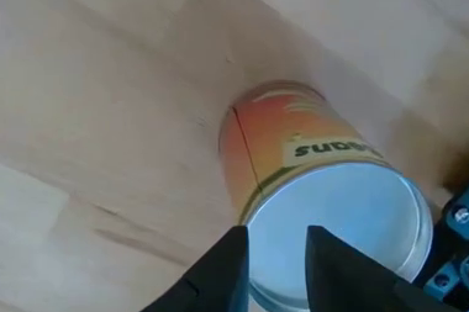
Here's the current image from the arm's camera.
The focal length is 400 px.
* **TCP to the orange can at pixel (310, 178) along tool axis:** 0.020 meters
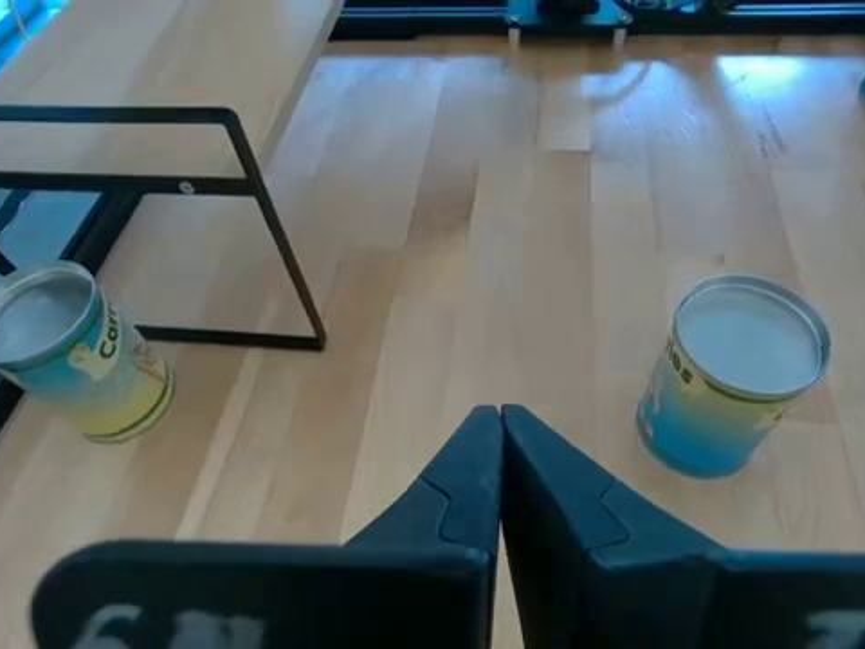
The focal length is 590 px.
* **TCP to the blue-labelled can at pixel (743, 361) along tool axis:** 0.147 meters
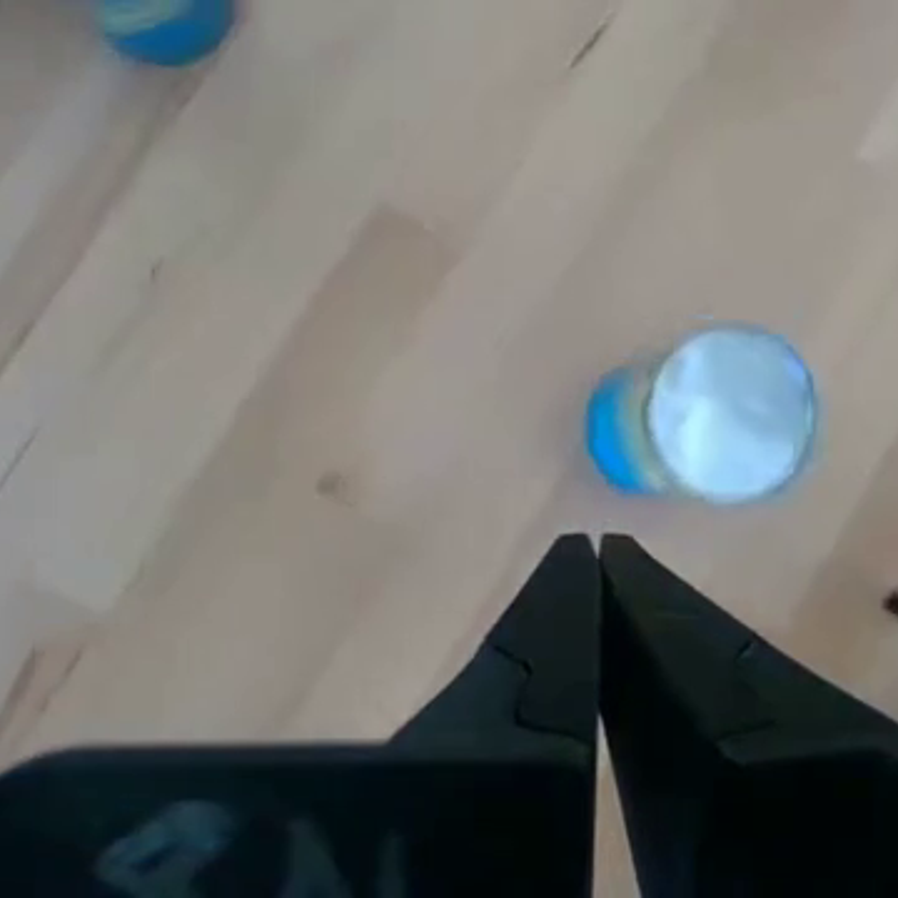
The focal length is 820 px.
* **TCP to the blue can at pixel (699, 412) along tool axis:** 0.185 meters
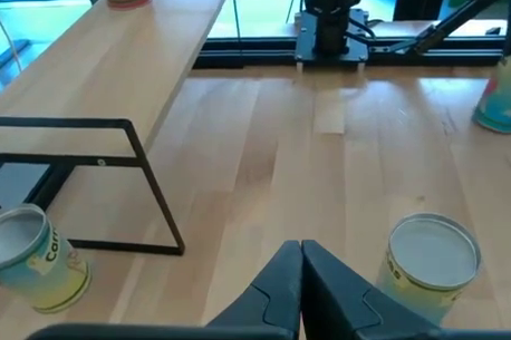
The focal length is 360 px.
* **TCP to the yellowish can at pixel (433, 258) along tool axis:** 0.148 meters
